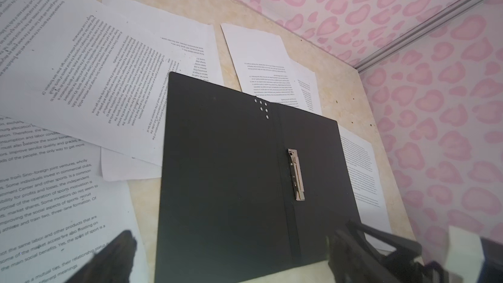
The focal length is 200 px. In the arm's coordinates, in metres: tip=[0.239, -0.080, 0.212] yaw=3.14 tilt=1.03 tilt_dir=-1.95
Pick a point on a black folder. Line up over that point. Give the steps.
Black folder: pixel (238, 231)
Where the gripper would land: (140, 238)
Offset right in the picture ≈ 0.144 m
Offset up in the picture ≈ 0.007 m
Picture right, in the arm's axes = (cos(yaw), sin(yaw)) = (cos(3.14), sin(3.14)) = (-1.000, 0.002)
Picture up, in the arm's axes = (-sin(yaw), cos(yaw)) = (-0.002, -1.000)
Move = offset right × picture right + offset up × picture up = 0.144 × (-1.000, 0.002) + 0.007 × (-0.002, -1.000) = (-0.144, -0.007) m
Target = tip + move = (0.239, -0.080) + (-0.144, -0.007) = (0.095, -0.087) m
Length of the move = √((-0.144)² + (-0.007)²) = 0.144 m
Lined up to begin with (within 0.02 m)? 0.144 ≥ 0.02, so no
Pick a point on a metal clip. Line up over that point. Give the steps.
Metal clip: pixel (295, 163)
Where the gripper would land: (140, 238)
Offset right in the picture ≈ 0.287 m
Offset up in the picture ≈ 0.127 m
Picture right, in the arm's axes = (cos(yaw), sin(yaw)) = (cos(3.14), sin(3.14)) = (-1.000, 0.002)
Picture up, in the arm's axes = (-sin(yaw), cos(yaw)) = (-0.002, -1.000)
Move = offset right × picture right + offset up × picture up = 0.287 × (-1.000, 0.002) + 0.127 × (-0.002, -1.000) = (-0.287, -0.126) m
Target = tip + move = (0.239, -0.080) + (-0.287, -0.126) = (-0.048, -0.206) m
Length of the move = √((-0.287)² + (-0.126)²) = 0.313 m
Lined up to begin with (within 0.02 m)? 0.313 ≥ 0.02, so no
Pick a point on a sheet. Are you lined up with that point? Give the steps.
Sheet: pixel (51, 61)
Where the gripper would land: (140, 238)
Offset right in the picture ≈ -0.144 m
Offset up in the picture ≈ 0.195 m
Picture right, in the arm's axes = (cos(yaw), sin(yaw)) = (cos(3.14), sin(3.14)) = (-1.000, 0.002)
Picture up, in the arm's axes = (-sin(yaw), cos(yaw)) = (-0.002, -1.000)
Move = offset right × picture right + offset up × picture up = -0.144 × (-1.000, 0.002) + 0.195 × (-0.002, -1.000) = (0.144, -0.195) m
Target = tip + move = (0.239, -0.080) + (0.144, -0.195) = (0.383, -0.275) m
Length of the move = √(0.144² + (-0.195)²) = 0.242 m
Lined up (within 0.02 m)? 0.242 ≥ 0.02, so no
